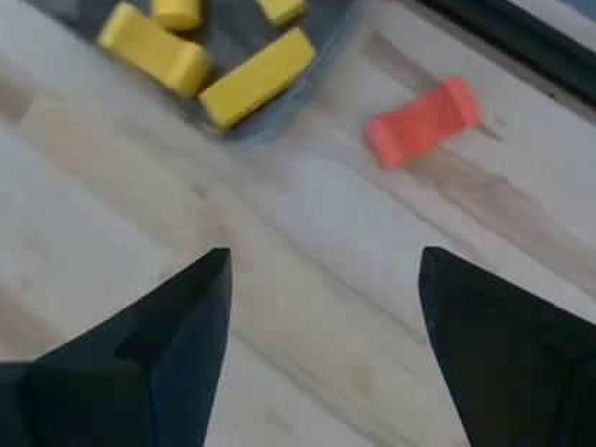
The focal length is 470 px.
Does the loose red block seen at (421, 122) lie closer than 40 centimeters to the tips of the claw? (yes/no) Yes
